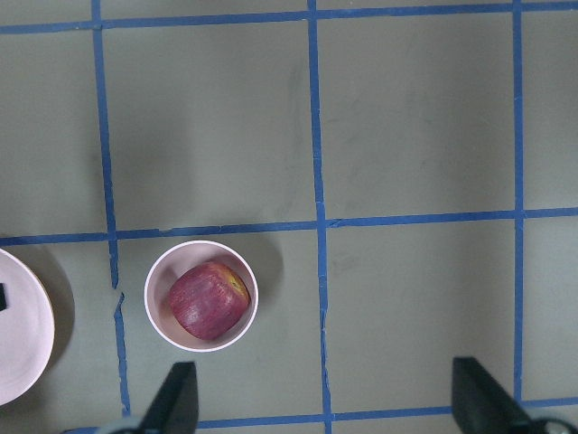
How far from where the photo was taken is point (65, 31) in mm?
471

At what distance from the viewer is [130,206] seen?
19.29 inches

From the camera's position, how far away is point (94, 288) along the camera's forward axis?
1.632 ft

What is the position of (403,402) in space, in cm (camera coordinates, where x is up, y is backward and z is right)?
(-22.8, -51.7, 14.0)

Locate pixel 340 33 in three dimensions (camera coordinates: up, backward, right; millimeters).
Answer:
(210, -478, 57)

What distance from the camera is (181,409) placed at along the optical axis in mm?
127

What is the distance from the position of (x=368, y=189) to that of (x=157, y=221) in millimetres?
250

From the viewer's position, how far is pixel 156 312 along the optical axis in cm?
46.1

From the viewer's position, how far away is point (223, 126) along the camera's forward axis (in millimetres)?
484

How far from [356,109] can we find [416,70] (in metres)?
0.083

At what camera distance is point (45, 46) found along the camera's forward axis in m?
0.471

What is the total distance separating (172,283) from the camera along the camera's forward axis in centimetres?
48.6

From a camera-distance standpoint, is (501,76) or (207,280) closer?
(207,280)

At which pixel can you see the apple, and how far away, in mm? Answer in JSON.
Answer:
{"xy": [208, 300], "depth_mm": 454}

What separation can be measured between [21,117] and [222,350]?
35.8 centimetres

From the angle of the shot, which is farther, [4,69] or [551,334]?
[551,334]

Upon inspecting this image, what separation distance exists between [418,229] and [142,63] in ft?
1.222
